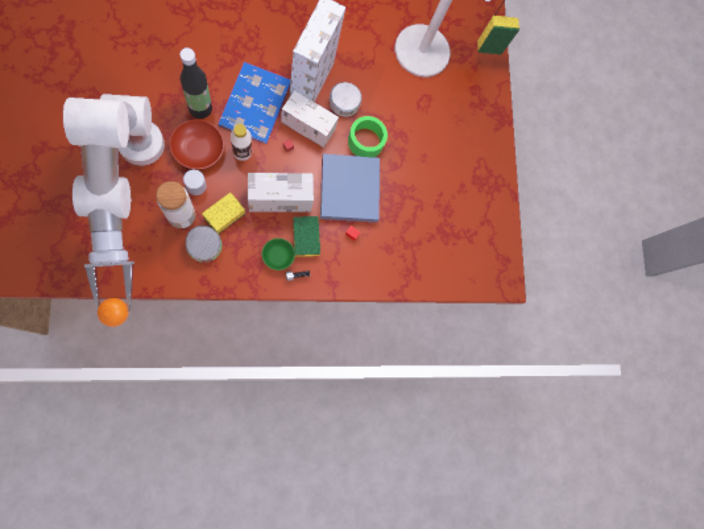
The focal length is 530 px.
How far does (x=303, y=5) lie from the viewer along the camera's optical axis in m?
1.50

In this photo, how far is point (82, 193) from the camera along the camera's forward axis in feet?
3.48

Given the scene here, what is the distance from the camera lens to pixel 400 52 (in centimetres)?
149.6

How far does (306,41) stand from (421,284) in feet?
2.10

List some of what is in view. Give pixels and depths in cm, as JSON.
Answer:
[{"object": "bottle", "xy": [195, 86], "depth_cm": 123.8}, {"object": "can", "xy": [344, 99], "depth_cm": 141.6}, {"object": "bowl", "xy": [278, 253], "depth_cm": 133.1}, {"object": "book", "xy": [255, 102], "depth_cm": 139.9}]

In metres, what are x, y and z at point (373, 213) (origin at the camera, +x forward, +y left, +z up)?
(1.369, -0.055, 0.131)

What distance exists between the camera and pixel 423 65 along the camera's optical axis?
1499mm

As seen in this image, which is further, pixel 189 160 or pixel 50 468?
pixel 50 468

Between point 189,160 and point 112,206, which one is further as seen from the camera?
point 189,160

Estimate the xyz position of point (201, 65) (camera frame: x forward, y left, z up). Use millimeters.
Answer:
(1410, 396, 521)

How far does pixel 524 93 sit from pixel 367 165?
1.58 m

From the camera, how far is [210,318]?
2.17m

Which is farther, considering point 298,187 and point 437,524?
point 437,524

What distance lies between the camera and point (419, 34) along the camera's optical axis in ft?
4.98

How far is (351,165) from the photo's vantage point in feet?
4.55

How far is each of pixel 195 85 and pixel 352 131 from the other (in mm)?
397

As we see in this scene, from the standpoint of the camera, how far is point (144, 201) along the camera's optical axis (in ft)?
4.30

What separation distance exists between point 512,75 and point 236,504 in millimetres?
2305
